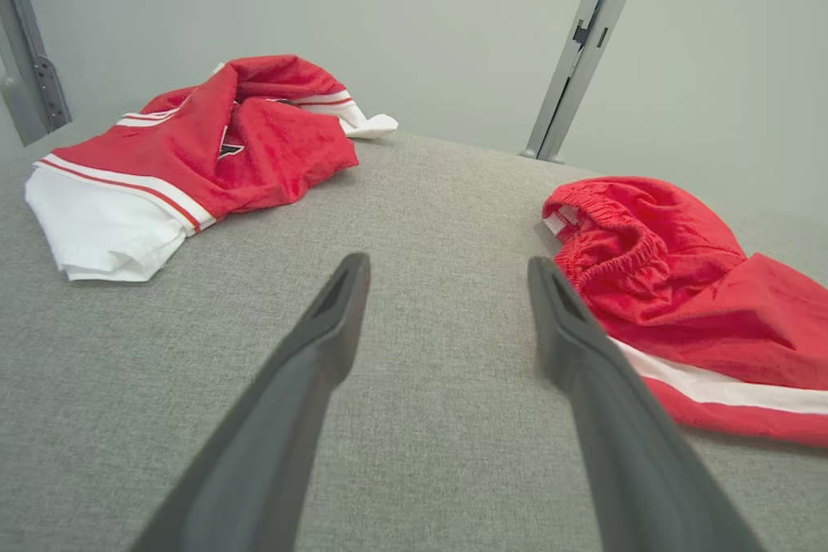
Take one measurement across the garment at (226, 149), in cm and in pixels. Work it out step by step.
Real span: about 28.1 cm
Edge pixels: (48, 242), (345, 87)
Span in the image = sqrt((345 - 48)^2 + (242 - 87)^2) = 335 px
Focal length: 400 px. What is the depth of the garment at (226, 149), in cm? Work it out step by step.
Distance = focal length * real span / span in the image = 400 * 28.1 / 335 = 33.6 cm
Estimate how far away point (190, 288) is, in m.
0.231
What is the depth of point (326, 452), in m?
0.185
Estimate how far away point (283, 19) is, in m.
0.701
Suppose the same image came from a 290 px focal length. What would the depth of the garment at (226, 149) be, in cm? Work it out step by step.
Distance = focal length * real span / span in the image = 290 * 28.1 / 335 = 24.3 cm
